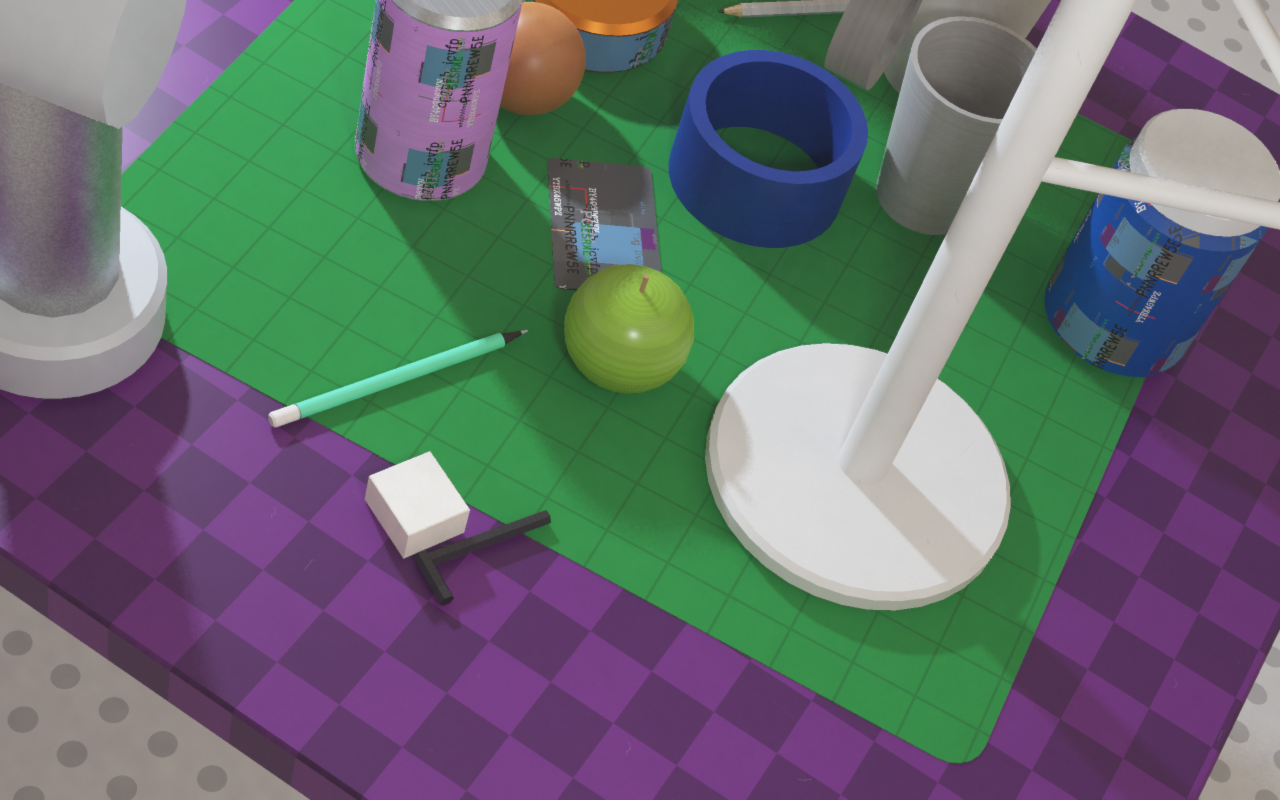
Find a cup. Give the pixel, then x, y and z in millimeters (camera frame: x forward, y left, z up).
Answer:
(941,131), at (1020, -147, 131)

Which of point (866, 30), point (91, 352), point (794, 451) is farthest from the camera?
point (794, 451)

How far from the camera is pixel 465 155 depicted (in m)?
1.003

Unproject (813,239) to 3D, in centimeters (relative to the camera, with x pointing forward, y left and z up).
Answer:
(106.5, -8.9, 8.2)

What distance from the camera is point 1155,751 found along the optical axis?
0.922 m

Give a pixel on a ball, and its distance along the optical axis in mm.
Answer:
(543, 61), 1033 mm

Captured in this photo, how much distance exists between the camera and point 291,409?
36.42 inches

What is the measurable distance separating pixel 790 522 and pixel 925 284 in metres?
0.135

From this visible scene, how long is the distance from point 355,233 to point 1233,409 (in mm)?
448

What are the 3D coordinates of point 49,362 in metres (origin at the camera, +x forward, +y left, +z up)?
(0.886, 0.251, 0.016)

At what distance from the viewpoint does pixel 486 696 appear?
86.8 centimetres

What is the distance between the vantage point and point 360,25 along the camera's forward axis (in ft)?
3.575

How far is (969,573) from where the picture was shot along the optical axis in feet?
3.092

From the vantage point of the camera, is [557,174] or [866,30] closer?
[866,30]

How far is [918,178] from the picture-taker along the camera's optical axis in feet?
3.454

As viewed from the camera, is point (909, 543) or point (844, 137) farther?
point (844, 137)

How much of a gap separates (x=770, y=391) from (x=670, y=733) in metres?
0.184

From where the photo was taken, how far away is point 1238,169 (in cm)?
97.9

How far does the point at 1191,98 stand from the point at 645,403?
420 mm
